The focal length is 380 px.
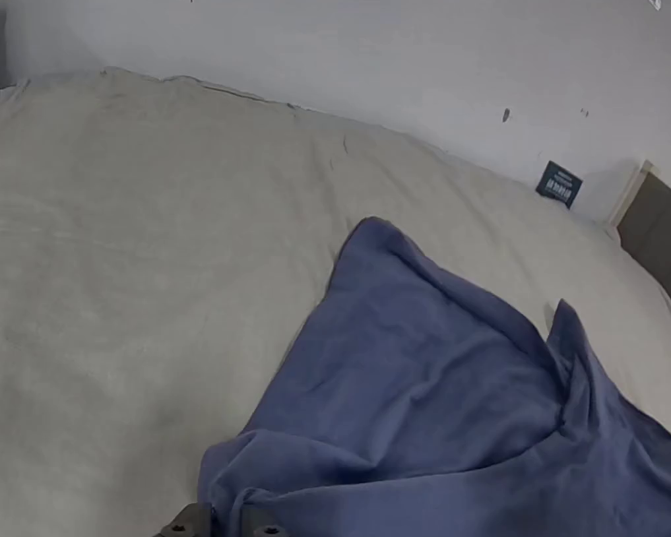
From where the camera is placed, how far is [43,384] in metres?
0.178

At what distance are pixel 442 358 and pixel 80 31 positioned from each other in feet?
4.200

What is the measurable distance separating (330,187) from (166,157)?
0.754 ft

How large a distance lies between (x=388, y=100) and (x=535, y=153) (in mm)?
524

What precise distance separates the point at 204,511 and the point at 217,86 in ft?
3.347

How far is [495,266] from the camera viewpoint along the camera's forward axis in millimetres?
527

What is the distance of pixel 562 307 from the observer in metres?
0.465

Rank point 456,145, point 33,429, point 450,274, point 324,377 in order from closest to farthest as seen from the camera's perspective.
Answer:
point 33,429, point 324,377, point 450,274, point 456,145

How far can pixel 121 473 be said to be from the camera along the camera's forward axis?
6.34 inches

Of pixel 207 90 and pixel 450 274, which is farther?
pixel 207 90

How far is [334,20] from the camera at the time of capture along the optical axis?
92.9 centimetres

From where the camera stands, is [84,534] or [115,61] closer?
[84,534]

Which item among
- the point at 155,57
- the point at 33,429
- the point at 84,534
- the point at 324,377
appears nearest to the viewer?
the point at 84,534

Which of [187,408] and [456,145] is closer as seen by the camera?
[187,408]

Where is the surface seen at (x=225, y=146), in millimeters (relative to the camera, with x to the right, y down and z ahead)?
(-158, -192, 548)

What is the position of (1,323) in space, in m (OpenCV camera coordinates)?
(-0.241, 0.030, 0.197)

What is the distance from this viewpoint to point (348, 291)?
0.337m

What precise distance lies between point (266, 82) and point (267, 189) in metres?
0.712

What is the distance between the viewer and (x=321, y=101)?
1061mm

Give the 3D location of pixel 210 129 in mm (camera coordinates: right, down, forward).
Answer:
(-199, -246, 602)

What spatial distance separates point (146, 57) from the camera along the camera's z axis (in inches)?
36.57

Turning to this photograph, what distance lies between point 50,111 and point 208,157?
37.5 cm

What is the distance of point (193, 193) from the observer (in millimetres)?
408
